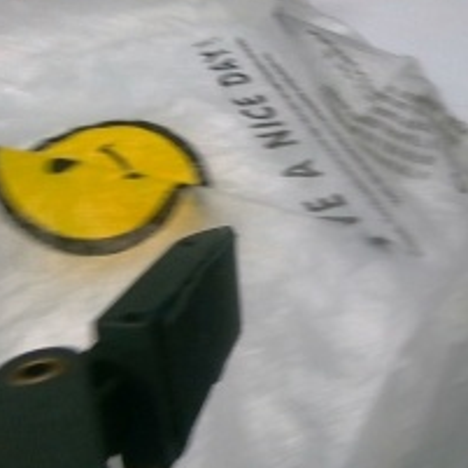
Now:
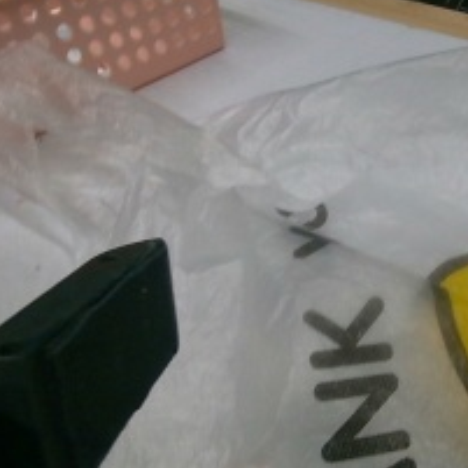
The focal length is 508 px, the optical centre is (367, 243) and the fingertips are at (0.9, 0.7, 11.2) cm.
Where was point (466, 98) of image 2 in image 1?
[87, 10]
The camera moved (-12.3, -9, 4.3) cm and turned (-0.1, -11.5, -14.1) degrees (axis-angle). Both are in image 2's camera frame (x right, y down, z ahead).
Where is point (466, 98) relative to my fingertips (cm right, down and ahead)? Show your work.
Match in image 1: (87, 10)
Lens distortion: small
Without the rotation = (87, 10) rotated by (0.1, 11.5, 14.1) degrees = (265, -19)
Disparity in x = 265 - 466 = -201 px
Pixels from centre = 265 - 367 = -102 px
Depth = (focal length * move right - pixels from centre * move ahead) / disparity = (508 * (-12.3) - (-102) * 4.3) / (-201) = (-6248.4 - (-438.6)) / (-201) = -5809.8 / (-201) = 28.9 cm
Right of the camera = (x - centre x) * depth / focal length = (466 - 367) * 28.9 / 508 = 5.6 cm
Down from the camera = (y - centre y) * depth / focal length = (98 - 243) * 28.9 / 508 = -8.2 cm
Offset = (right, down, depth) - fingertips = (5.6, -8.2, 28.9) - (0.9, 0.7, 11.2) = (4.7, -8.9, 17.7) cm
If I closed now, would that point be between the fingertips? no
